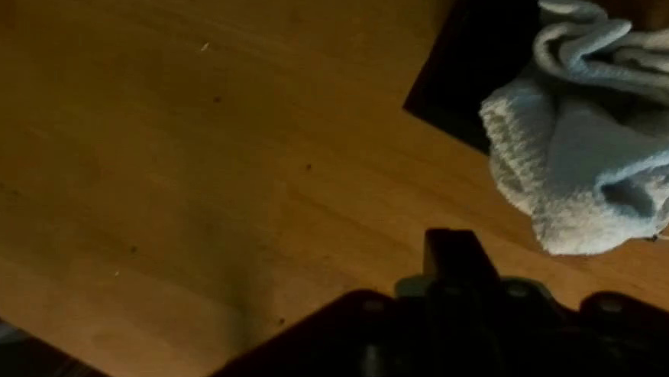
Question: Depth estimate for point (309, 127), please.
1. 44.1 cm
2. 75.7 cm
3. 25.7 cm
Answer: 1. 44.1 cm

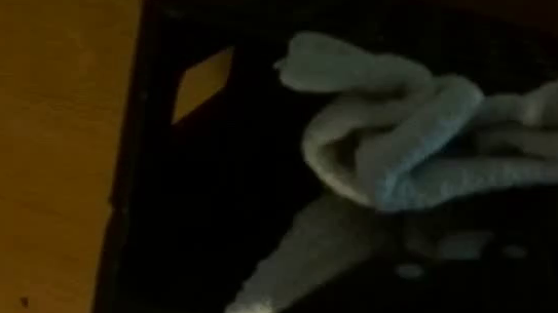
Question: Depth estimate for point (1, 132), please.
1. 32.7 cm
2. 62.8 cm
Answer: 1. 32.7 cm

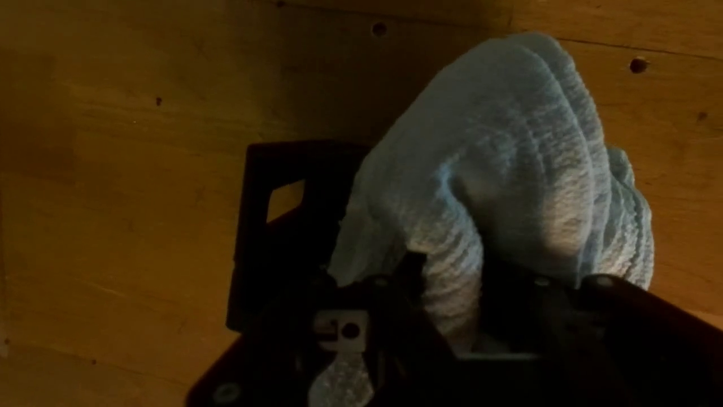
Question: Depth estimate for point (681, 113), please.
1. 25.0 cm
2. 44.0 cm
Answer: 1. 25.0 cm

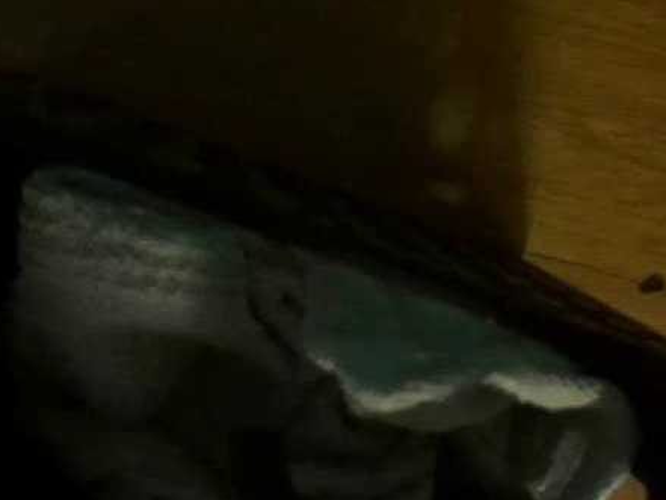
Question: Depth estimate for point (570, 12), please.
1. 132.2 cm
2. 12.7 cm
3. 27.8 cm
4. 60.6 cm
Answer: 3. 27.8 cm

